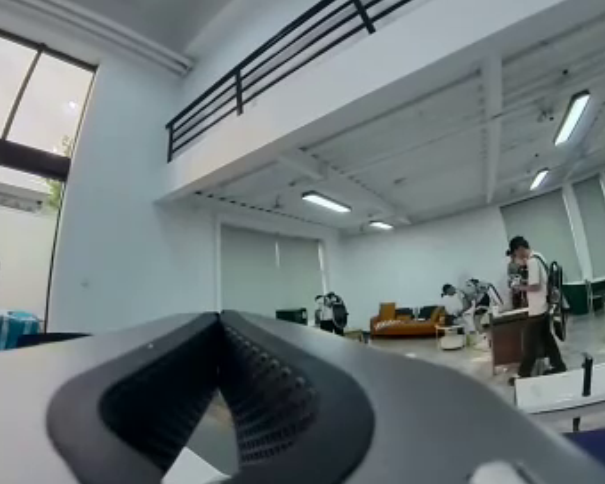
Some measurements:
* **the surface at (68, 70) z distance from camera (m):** 2.31
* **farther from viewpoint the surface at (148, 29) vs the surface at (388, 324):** surface at (388, 324)
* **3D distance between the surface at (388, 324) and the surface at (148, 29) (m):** 7.51
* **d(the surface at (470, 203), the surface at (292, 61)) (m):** 5.12
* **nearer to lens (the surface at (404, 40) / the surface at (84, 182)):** surface at (404, 40)
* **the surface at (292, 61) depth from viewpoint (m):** 2.24
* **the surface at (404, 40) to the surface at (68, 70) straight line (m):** 4.24
